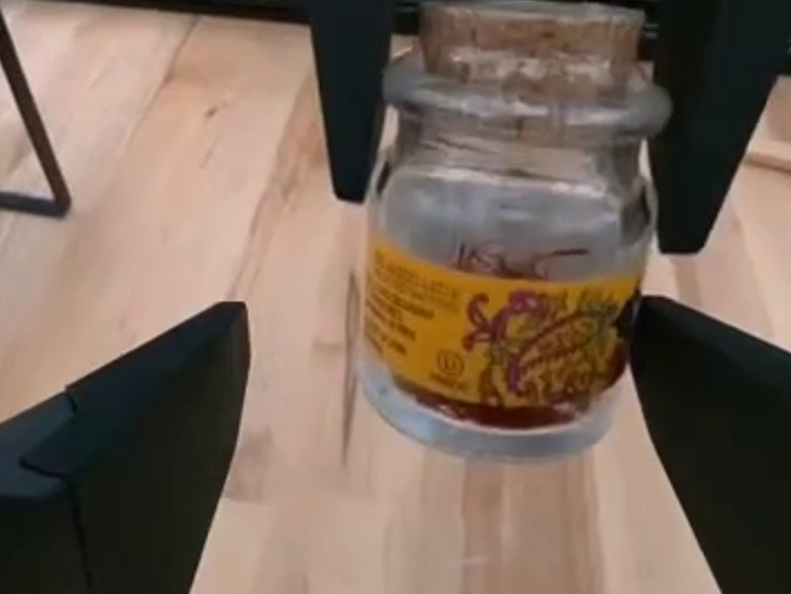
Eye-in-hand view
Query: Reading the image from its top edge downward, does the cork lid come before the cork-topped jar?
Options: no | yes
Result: yes
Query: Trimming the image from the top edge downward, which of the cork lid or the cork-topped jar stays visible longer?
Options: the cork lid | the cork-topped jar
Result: the cork-topped jar
